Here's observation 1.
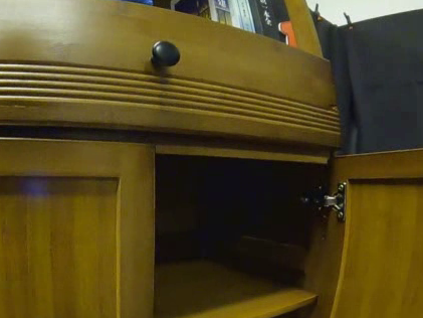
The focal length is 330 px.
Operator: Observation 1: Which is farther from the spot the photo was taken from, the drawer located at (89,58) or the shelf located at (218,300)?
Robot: shelf
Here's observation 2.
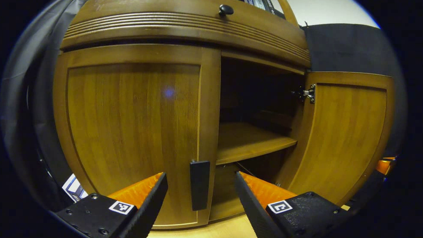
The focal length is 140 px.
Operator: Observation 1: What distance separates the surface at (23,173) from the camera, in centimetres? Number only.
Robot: 20.5
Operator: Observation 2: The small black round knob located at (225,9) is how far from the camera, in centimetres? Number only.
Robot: 15.7
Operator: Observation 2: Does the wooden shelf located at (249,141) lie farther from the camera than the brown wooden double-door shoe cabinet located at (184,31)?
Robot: Yes
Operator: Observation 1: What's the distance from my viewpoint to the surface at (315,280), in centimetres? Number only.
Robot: 40.4
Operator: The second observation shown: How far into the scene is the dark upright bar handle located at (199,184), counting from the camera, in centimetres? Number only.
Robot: 23.5
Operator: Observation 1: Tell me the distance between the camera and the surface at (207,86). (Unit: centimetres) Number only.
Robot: 30.4
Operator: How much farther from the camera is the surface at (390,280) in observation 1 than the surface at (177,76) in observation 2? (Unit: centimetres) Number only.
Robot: 13.1
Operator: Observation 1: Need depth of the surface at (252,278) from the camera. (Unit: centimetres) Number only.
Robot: 47.3
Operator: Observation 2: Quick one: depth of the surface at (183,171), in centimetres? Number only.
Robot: 22.5
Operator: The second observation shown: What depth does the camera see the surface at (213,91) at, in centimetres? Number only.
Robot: 20.4
